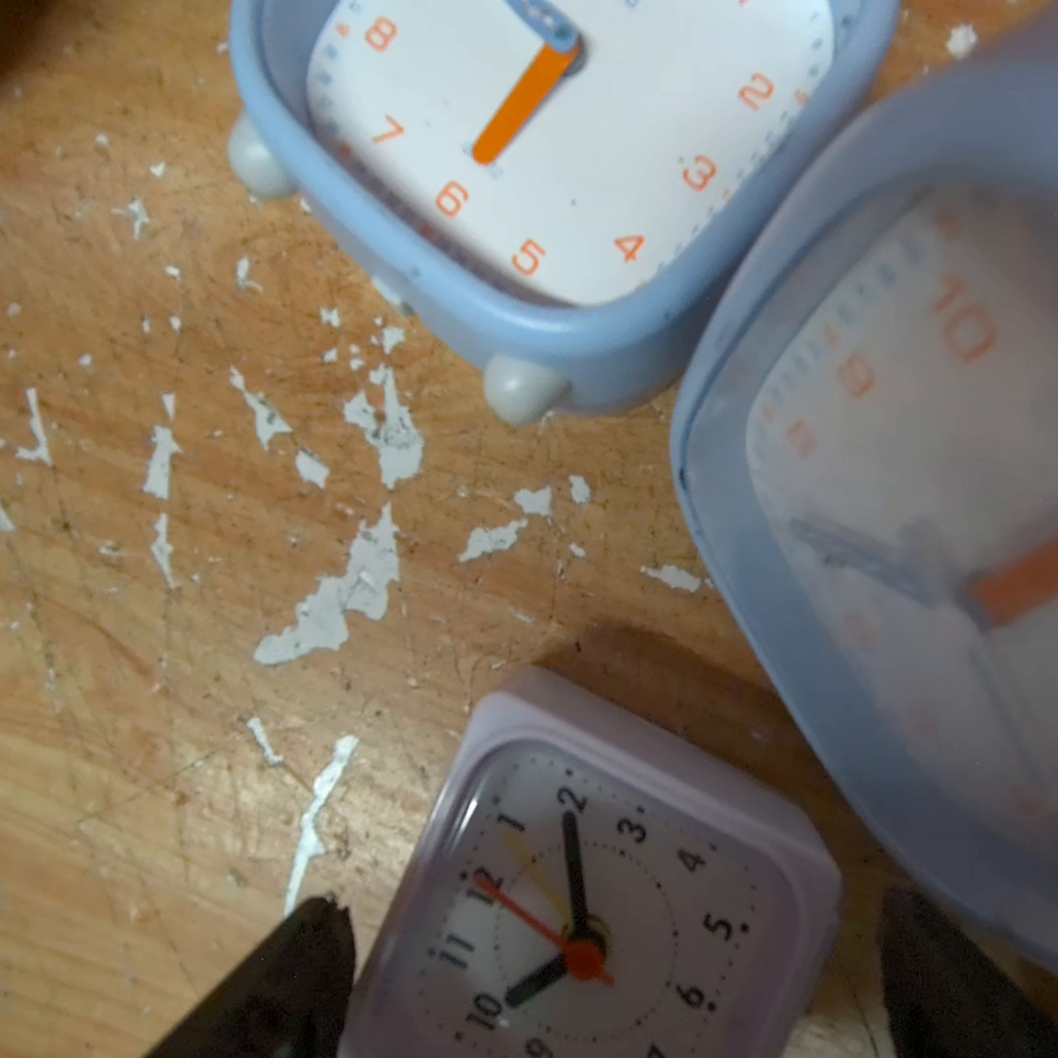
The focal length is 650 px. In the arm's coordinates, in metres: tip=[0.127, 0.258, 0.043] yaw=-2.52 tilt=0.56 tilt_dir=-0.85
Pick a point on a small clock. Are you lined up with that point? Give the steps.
Small clock: pixel (607, 935)
Where the gripper would land: (617, 911)
Error right in the picture ≈ -0.002 m
Error up in the picture ≈ -0.004 m
Picture right, in the arm's axes = (cos(yaw), sin(yaw)) = (cos(-2.52), sin(-2.52)) = (-0.813, -0.582)
Picture up, in the arm's axes = (-sin(yaw), cos(yaw)) = (0.582, -0.813)
Move = error right × picture right + error up × picture up = -0.002 × (-0.813, -0.582) + (-0.004) × (0.582, -0.813) = (-0.001, 0.004) m
Goal = tip + move = (0.127, 0.258) + (-0.001, 0.004) = (0.126, 0.262) m
Distance to move = √((-0.001)² + 0.004²) = 0.004 m
Lined up (within 0.02 m)? 0.004 < 0.02, so yes
